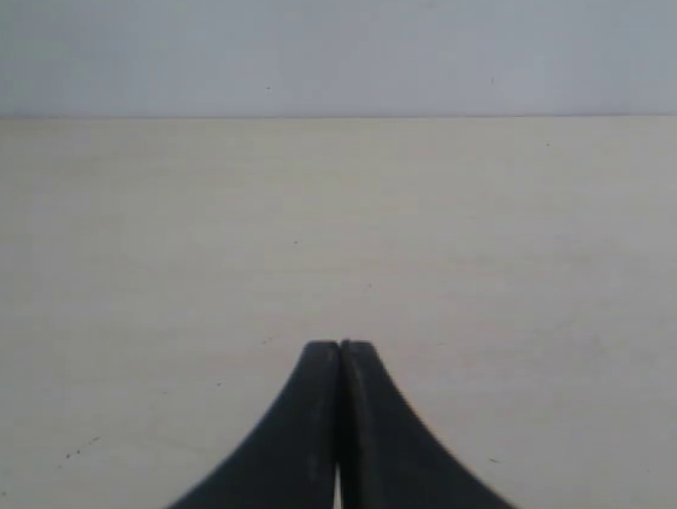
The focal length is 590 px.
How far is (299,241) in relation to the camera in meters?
0.47

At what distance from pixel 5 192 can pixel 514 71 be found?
53.1cm

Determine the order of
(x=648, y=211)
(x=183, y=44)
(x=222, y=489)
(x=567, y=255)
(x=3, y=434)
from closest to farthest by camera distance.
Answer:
(x=222, y=489)
(x=3, y=434)
(x=567, y=255)
(x=648, y=211)
(x=183, y=44)

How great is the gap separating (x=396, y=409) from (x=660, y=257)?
1.457 feet

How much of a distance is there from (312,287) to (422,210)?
0.464 ft

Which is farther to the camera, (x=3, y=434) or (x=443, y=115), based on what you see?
(x=443, y=115)

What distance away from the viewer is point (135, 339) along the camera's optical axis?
1.257 feet

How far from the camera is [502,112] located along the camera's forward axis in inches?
27.09

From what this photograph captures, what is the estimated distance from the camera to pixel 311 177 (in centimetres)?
55.9

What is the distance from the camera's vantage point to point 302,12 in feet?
1.98

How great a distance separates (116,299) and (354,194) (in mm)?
223

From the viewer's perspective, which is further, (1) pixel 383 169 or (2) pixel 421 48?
(2) pixel 421 48

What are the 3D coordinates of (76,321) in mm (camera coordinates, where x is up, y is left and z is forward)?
(-44, 172, 396)

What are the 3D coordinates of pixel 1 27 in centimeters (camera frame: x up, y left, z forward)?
(23.0, 34.1, 59.7)

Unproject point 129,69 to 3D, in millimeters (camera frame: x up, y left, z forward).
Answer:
(198, 224, 631)

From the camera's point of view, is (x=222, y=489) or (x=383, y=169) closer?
(x=222, y=489)

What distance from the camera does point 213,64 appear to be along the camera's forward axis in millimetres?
633

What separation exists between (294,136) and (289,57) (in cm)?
8.7

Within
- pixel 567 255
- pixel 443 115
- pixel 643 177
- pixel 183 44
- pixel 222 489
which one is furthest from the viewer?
pixel 443 115

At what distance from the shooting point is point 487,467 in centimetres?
31.3

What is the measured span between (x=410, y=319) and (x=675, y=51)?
491 millimetres

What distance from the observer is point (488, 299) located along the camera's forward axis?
1.376 ft

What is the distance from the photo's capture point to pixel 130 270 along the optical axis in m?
0.44
